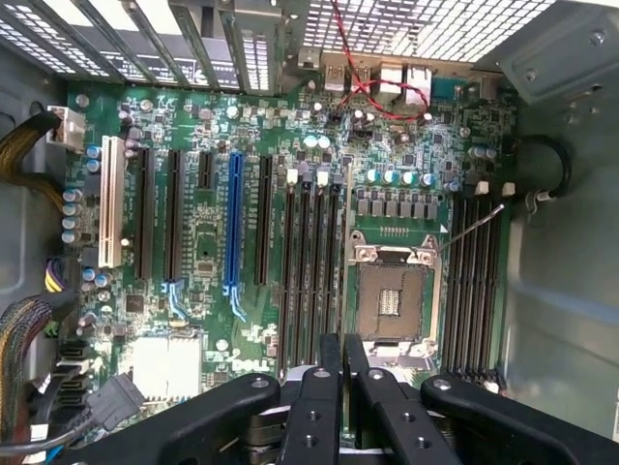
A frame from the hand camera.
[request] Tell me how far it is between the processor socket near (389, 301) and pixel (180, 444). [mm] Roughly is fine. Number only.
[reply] 219
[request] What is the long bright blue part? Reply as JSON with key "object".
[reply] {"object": "expansion slot"}
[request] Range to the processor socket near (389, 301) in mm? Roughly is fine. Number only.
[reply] 280
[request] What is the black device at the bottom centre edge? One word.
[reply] Gripper
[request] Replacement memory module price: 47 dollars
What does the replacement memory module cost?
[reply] 47 dollars
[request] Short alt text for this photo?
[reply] Robot gripper over a green computer motherboard
